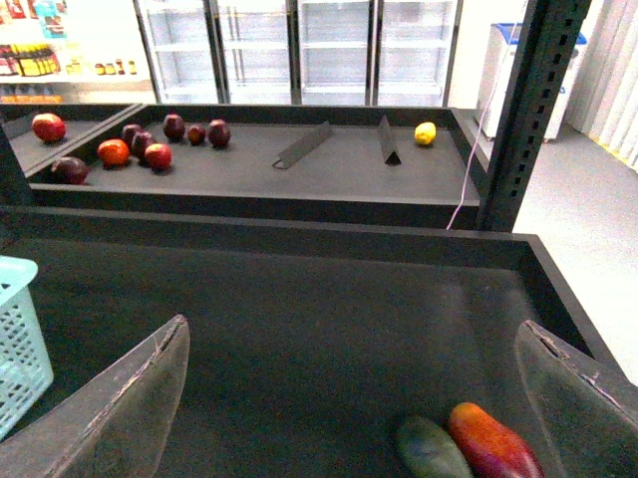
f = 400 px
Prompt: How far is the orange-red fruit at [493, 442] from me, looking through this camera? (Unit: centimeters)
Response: 45.1 cm

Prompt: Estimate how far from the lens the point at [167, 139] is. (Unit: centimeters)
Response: 136.6 cm

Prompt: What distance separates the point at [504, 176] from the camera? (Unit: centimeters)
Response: 75.1 cm

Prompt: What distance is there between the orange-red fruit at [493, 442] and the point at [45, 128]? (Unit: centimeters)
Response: 155.1 cm

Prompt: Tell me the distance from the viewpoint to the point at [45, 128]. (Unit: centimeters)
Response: 132.5 cm

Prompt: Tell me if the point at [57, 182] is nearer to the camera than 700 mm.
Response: no

